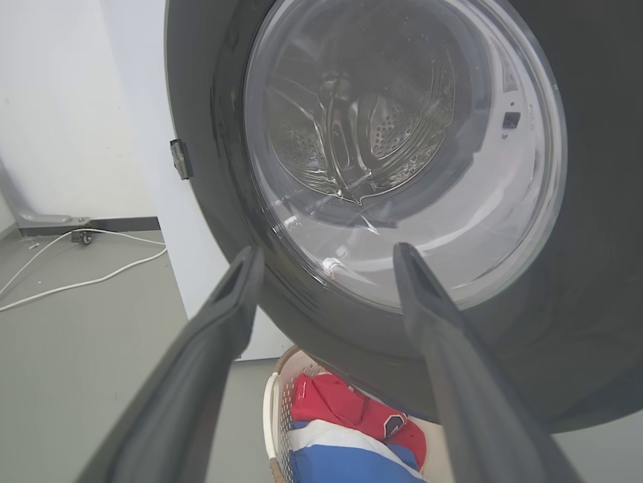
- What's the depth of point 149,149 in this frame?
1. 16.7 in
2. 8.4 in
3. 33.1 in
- 1
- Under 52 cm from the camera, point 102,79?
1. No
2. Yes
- 1
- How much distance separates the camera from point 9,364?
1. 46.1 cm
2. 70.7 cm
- 2
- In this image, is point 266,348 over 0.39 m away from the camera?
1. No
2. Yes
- 2
